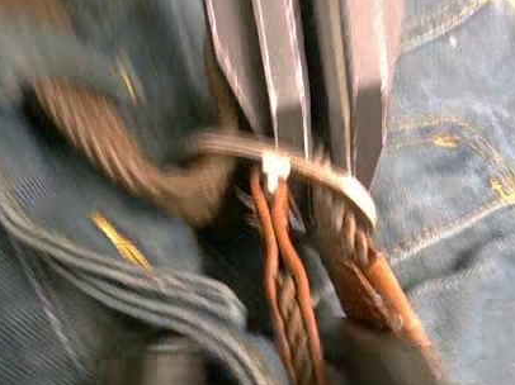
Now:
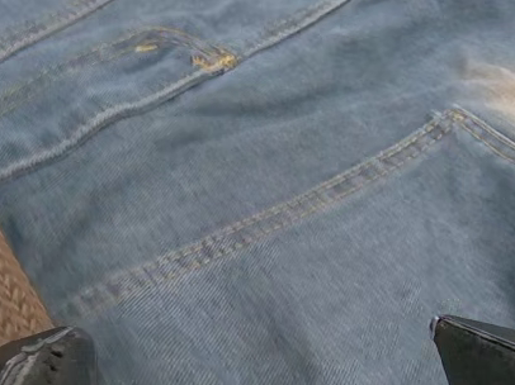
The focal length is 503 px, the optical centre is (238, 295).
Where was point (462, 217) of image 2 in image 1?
out of view
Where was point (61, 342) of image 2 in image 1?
on the gripper
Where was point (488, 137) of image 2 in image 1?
out of view
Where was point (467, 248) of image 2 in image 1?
out of view
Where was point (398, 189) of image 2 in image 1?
out of view
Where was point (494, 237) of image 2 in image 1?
out of view
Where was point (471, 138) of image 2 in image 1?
out of view
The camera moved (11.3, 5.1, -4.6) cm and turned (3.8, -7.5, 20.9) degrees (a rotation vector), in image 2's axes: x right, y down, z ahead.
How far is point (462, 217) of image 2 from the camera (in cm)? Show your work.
In image 1: out of view, so can't triangulate
Depth ≈ 18.9 cm
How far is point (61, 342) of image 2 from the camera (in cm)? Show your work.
In image 1: it moves with the camera, so can't triangulate
Depth ≈ 8.6 cm
